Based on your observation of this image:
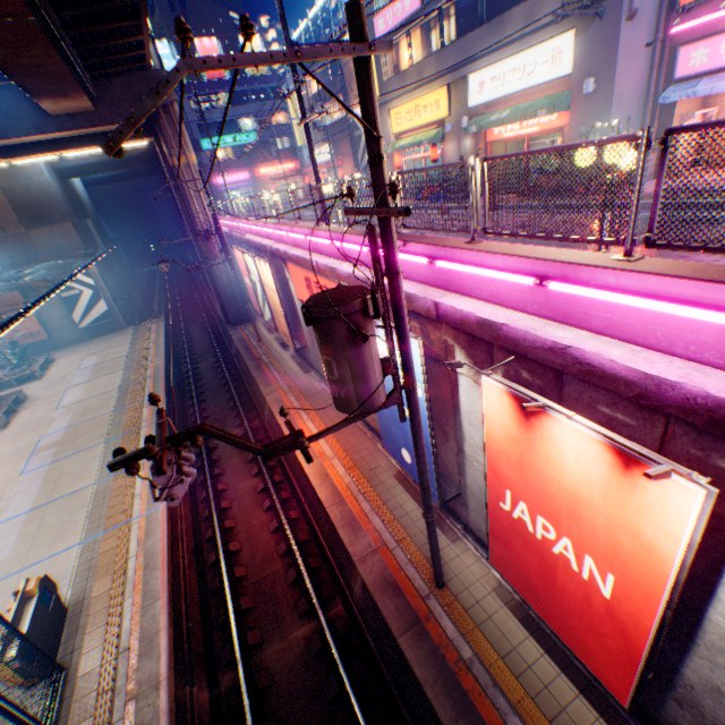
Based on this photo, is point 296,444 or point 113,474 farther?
point 113,474

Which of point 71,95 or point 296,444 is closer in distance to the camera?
point 296,444

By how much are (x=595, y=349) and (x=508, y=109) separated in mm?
16440

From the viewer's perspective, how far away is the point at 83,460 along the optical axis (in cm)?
1530

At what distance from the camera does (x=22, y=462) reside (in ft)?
52.6

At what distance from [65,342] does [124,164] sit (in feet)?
54.4

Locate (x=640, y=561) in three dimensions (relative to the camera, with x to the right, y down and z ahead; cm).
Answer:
(299, 214, 390)

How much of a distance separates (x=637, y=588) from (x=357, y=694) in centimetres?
657

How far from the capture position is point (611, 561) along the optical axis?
168 inches

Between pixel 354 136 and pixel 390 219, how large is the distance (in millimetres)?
33728

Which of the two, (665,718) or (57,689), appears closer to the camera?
(665,718)

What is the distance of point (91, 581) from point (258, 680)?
5.60m

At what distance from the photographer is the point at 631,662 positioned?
15.1 feet

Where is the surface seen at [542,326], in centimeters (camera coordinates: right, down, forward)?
(236, -47, 477)

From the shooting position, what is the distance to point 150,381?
21281 mm

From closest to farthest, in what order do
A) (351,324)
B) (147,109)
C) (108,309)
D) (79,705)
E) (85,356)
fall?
1. (147,109)
2. (351,324)
3. (79,705)
4. (85,356)
5. (108,309)

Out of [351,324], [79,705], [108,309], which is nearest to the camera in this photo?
[351,324]

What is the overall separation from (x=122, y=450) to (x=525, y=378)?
541cm

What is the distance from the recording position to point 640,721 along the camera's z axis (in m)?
5.73

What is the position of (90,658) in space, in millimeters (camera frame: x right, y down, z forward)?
(-6206, 6748, 8258)

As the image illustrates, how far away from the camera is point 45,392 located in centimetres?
2269

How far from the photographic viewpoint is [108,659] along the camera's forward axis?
816 cm

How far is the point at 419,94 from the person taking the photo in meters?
20.1
